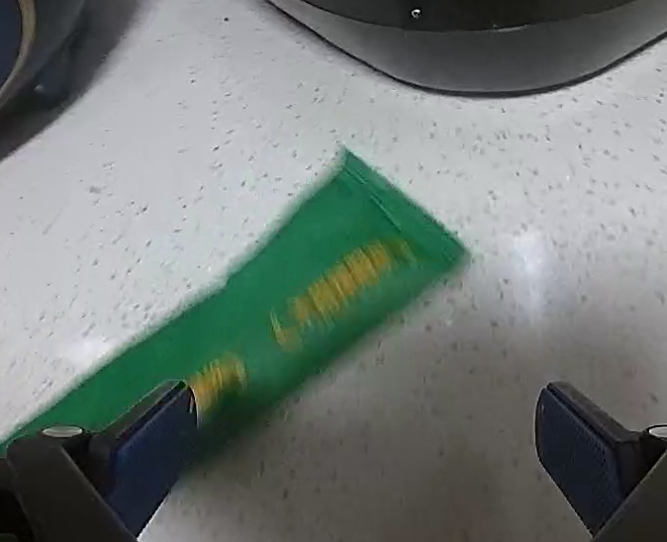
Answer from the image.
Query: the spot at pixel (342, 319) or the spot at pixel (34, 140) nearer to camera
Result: The spot at pixel (342, 319) is the nearer one.
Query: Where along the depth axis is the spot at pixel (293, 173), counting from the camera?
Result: The camera is 0.261 m from the spot at pixel (293, 173).
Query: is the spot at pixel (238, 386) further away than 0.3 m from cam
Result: No
